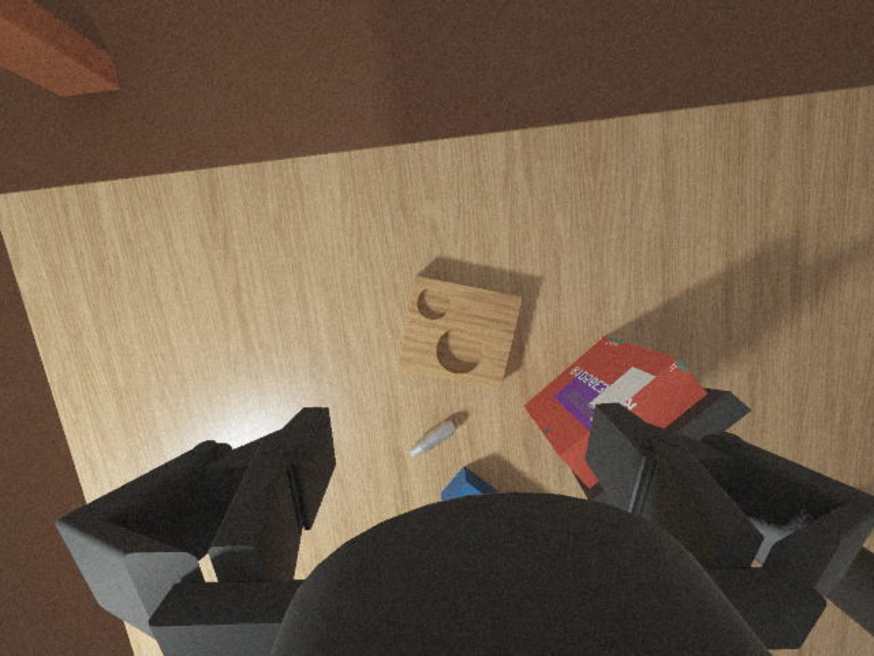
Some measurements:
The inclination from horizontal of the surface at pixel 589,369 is 90 deg.
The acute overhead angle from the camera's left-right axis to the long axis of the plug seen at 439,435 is 37 deg.
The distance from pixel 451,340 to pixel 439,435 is 94 mm.
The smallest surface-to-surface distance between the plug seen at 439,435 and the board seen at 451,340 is 44 mm.
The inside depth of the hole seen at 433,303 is 6 mm.
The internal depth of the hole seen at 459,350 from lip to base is 10 mm.
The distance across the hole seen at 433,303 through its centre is 30 mm.
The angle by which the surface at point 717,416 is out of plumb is 70 deg.
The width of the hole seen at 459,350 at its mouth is 45 mm.
